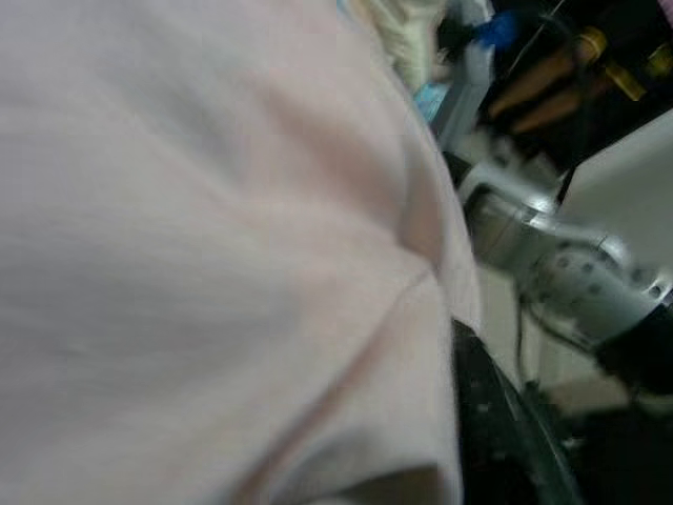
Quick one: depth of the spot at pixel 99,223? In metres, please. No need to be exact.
0.06
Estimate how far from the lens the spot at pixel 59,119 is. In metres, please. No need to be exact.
0.07
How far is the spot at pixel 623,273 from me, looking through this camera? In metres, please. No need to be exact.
0.25
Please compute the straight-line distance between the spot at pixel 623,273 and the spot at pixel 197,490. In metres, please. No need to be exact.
0.26
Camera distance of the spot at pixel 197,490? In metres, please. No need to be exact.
0.06
